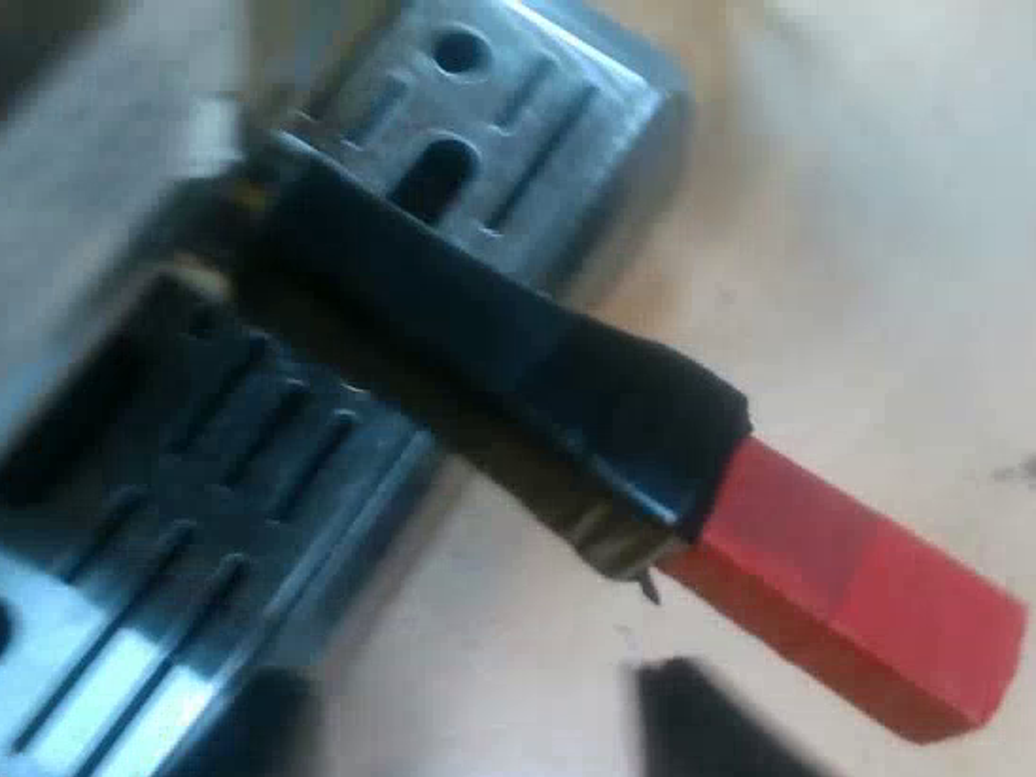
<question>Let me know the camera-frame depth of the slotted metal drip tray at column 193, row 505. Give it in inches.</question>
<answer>Somewhere near 11.4 inches.</answer>
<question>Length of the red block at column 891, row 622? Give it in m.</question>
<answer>0.045 meters or so.</answer>
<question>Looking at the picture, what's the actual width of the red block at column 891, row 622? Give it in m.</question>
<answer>0.024 meters, roughly.</answer>
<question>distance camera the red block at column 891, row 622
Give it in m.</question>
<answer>The red block at column 891, row 622 sits about 0.154 meters away.</answer>
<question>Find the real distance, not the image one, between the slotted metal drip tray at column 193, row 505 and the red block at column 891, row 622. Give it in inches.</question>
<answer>My estimate is 7.2 inches.</answer>
